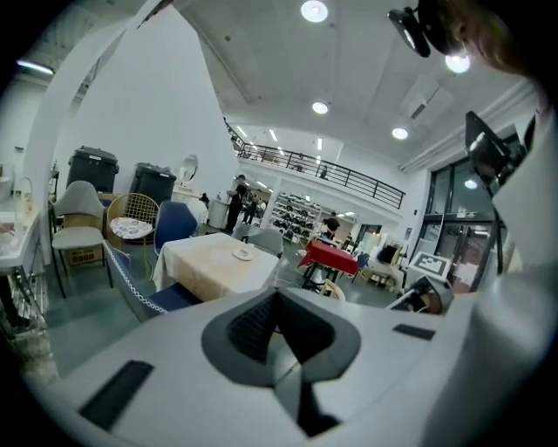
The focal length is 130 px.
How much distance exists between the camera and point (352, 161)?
193.82 inches

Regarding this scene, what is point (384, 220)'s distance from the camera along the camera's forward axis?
16.671 ft

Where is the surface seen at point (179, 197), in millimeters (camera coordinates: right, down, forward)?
(-1794, -487, 2099)

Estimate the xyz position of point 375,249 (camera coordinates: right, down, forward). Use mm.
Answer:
(4073, 1038, 4612)

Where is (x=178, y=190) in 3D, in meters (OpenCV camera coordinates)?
(-1.832, -0.624, 2.103)

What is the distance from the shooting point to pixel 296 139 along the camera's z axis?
5623 mm

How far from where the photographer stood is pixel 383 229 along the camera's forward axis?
17.157 ft

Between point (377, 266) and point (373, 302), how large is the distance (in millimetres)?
1773

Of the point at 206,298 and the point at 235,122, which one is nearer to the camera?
the point at 206,298

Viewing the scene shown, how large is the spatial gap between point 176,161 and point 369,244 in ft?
24.183

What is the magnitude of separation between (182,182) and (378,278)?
18.707 feet

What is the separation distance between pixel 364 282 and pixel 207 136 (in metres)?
5.503

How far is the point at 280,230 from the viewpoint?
17.437 ft

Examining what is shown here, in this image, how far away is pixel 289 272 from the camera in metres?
2.409

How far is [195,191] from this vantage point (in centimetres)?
275.5

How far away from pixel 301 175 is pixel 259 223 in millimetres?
2785

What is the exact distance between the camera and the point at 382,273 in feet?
10.478

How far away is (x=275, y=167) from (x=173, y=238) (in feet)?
16.657

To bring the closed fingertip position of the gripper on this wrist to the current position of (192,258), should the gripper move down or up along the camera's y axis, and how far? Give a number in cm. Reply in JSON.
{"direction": "down", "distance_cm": 13.4}

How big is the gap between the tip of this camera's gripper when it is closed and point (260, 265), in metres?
0.787

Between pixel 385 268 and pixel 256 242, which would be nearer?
pixel 256 242

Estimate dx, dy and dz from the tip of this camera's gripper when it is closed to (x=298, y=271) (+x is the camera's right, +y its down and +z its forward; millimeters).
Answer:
(449, 921, 2454)

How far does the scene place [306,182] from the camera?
16.796 ft

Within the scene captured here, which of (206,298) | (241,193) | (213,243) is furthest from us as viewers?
(241,193)

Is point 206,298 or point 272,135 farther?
point 272,135

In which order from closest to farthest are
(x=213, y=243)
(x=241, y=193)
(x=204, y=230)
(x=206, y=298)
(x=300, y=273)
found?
(x=206, y=298) → (x=213, y=243) → (x=300, y=273) → (x=204, y=230) → (x=241, y=193)

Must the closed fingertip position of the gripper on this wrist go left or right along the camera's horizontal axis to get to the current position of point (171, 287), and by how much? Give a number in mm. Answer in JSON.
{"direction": "left", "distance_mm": 626}
